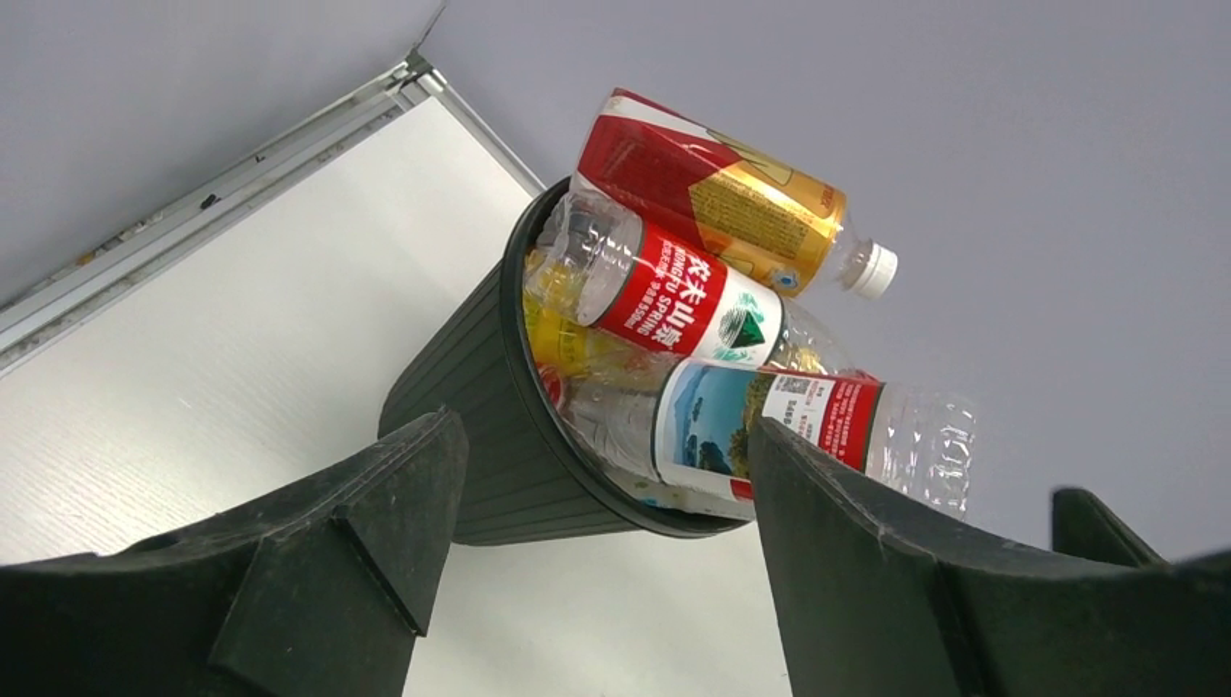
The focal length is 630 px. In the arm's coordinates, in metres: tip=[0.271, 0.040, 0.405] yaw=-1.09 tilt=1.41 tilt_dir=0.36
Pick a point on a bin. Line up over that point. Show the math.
Bin: at (540, 494)
Spot straight below the gripper: (258, 587)
Error right in the picture ≈ 0.101 m
Error up in the picture ≈ 0.043 m
Picture right, in the arm's axes = (cos(yaw), sin(yaw)) = (cos(-1.09), sin(-1.09)) = (0.462, -0.887)
Picture up, in the arm's axes = (-sin(yaw), cos(yaw)) = (0.887, 0.462)
Move = error right · picture right + error up · picture up = 0.101 · (0.462, -0.887) + 0.043 · (0.887, 0.462) = (0.085, -0.070) m
Target = tip + move = (0.271, 0.040) + (0.085, -0.070) = (0.356, -0.030) m
Length of the move = √(0.085² + (-0.070)²) = 0.110 m
Already lined up (within 0.02 m)? 0.110 ≥ 0.02, so no
